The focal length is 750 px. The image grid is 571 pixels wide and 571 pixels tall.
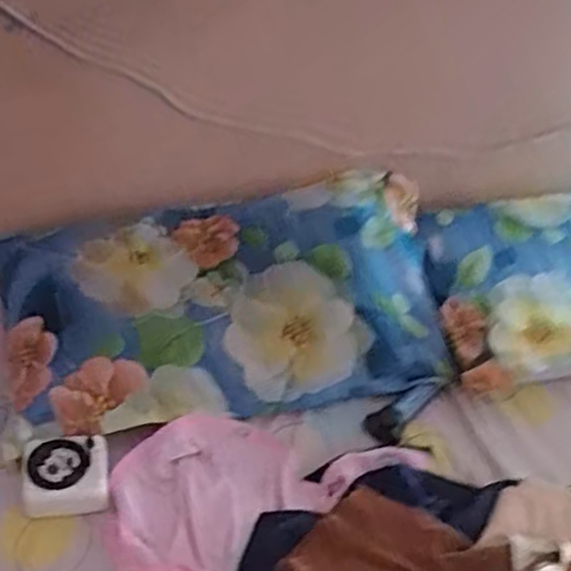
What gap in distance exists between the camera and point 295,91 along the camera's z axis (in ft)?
4.311

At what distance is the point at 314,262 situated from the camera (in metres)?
1.217

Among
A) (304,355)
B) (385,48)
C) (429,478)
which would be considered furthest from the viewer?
(385,48)

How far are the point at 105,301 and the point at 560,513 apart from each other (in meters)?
0.716

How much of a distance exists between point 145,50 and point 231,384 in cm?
56.5

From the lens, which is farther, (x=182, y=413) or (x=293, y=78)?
(x=293, y=78)

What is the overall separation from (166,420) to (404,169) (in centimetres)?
66.8

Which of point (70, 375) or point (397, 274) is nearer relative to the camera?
point (70, 375)

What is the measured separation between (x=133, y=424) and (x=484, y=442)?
538mm

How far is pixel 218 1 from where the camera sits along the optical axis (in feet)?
4.097

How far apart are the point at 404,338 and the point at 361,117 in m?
0.411

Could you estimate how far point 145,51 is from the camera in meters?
1.279

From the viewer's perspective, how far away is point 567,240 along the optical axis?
140.5 centimetres

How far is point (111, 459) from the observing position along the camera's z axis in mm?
1059

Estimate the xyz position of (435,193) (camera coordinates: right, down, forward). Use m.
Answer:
(0.285, -0.171, 1.504)

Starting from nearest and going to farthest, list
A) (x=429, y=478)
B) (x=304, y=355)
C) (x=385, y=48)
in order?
(x=429, y=478), (x=304, y=355), (x=385, y=48)

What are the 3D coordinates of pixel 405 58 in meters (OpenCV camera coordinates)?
(0.191, -0.361, 1.300)

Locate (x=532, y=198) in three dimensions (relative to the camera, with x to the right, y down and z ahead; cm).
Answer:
(46.2, -15.7, 148.3)

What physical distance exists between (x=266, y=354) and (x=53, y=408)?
33.0 cm

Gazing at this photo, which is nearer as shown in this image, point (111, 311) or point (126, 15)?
point (111, 311)

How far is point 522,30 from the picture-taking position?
132.8 centimetres

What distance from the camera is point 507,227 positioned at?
56.12 inches

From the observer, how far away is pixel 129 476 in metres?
1.059
